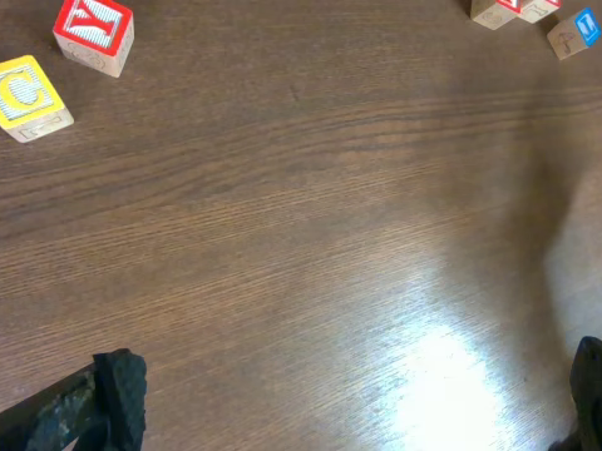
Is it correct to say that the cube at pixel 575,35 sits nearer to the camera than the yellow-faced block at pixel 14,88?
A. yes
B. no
B
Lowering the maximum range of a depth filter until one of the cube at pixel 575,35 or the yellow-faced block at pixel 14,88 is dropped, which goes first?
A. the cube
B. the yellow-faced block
A
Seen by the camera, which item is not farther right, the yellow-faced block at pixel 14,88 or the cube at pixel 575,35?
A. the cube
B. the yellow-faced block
B
